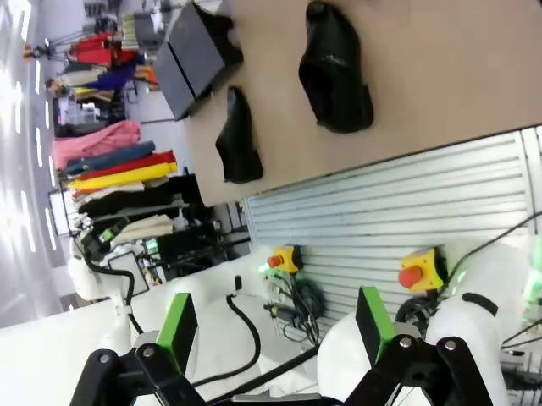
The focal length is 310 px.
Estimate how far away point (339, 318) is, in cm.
90.0
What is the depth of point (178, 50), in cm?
85.0
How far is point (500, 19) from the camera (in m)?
0.266
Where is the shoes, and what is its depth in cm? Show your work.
Pixel: (238, 140)
Endpoints: (217, 139), (251, 132)
Span in the image = sqrt((251 - 217)^2 + (139 - 132)^2) = 35 px
Physical span: about 9.0 cm
Distance = focal length * physical span / span in the image = 310 * 9.0 / 35 = 79.7 cm
